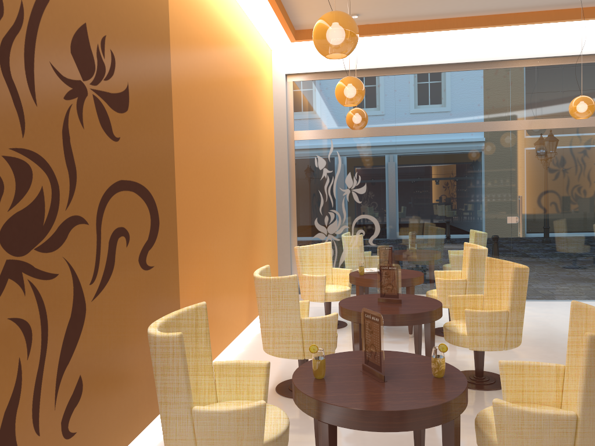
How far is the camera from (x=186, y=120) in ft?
13.9

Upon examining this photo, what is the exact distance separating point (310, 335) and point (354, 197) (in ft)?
13.7

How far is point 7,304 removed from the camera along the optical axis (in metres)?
2.16

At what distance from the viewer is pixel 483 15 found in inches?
274

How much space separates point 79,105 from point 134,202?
2.53 feet

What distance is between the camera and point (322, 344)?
13.1 ft

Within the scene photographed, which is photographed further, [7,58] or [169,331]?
[169,331]

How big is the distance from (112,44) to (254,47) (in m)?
3.88

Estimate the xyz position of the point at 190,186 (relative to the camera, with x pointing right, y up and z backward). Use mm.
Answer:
(-898, 309, -4315)

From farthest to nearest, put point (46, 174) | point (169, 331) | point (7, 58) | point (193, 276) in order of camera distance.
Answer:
point (193, 276), point (169, 331), point (46, 174), point (7, 58)

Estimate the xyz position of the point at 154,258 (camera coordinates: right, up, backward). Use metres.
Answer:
(-1.00, -0.25, -3.59)

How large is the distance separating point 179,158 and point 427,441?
107 inches

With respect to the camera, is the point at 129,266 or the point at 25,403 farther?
the point at 129,266

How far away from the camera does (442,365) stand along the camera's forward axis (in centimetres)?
254

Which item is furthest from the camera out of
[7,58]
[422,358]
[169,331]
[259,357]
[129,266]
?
[259,357]

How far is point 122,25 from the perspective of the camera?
321cm

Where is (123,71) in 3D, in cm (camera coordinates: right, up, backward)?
(-108, 94, -320)

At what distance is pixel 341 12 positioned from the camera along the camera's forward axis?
127 inches

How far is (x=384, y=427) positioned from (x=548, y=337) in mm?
4203

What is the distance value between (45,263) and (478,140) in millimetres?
6559

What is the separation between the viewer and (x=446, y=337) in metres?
4.35

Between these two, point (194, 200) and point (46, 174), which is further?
point (194, 200)

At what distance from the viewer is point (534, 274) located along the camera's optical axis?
7521mm
